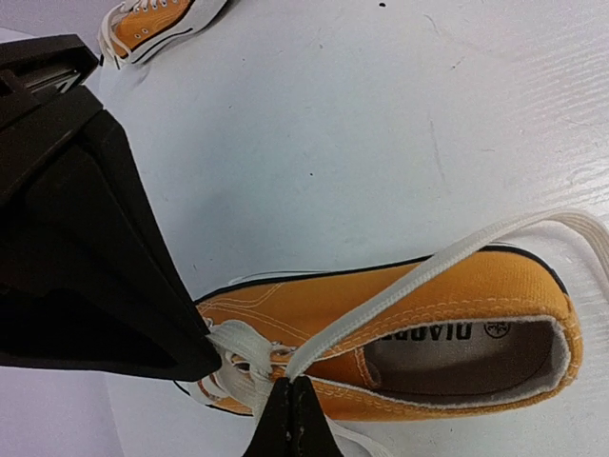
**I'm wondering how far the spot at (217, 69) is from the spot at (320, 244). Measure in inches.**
7.4 inches

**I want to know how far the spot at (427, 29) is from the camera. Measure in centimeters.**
14.7 centimeters

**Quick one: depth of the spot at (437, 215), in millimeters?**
144 millimeters

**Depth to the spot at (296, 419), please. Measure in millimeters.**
70 millimeters

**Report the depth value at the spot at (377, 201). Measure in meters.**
0.165 meters

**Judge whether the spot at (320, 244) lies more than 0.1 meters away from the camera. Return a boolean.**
true

